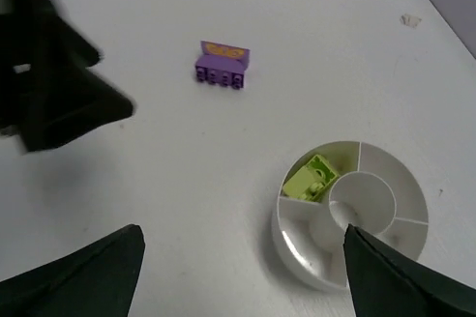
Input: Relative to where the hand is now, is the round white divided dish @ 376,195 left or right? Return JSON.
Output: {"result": "right"}
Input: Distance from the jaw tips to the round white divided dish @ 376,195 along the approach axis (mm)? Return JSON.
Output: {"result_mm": 142}
